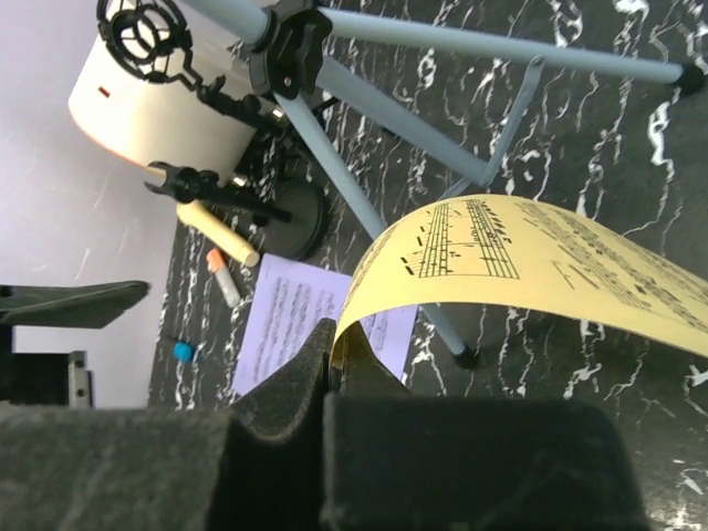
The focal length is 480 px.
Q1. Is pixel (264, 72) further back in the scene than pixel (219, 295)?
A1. nope

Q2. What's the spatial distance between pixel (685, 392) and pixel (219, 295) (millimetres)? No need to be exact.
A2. 643

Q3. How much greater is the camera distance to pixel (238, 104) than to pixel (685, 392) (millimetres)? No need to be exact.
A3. 194

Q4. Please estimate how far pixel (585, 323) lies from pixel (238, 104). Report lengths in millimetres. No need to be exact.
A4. 419

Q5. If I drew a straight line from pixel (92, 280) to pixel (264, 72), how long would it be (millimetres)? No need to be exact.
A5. 726

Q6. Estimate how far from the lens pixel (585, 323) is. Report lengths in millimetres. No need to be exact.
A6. 398

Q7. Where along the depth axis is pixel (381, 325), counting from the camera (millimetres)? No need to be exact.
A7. 548

